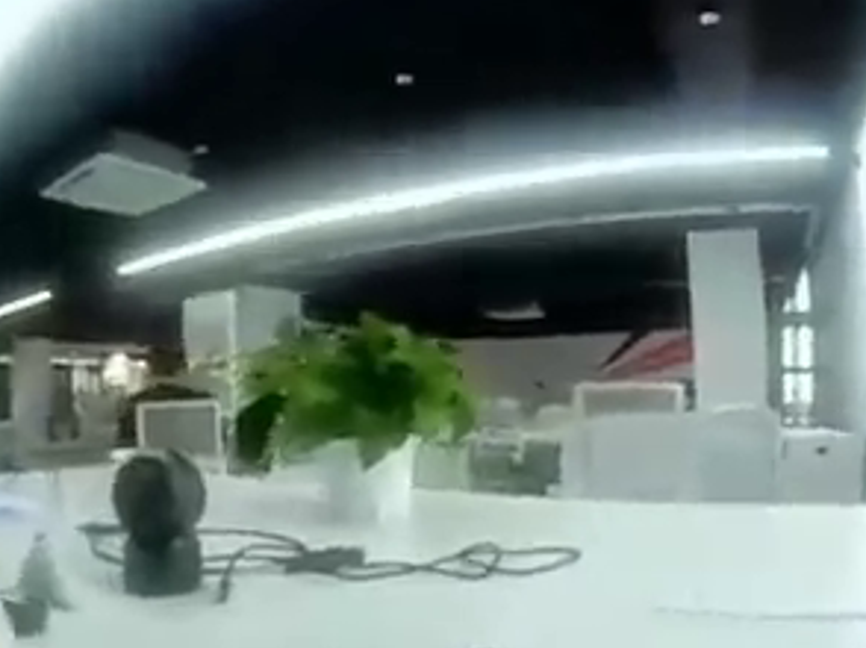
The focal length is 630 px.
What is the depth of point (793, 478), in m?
2.14
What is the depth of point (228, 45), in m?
2.40
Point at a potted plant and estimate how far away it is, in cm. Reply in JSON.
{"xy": [340, 396], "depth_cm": 86.5}
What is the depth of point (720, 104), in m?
2.76
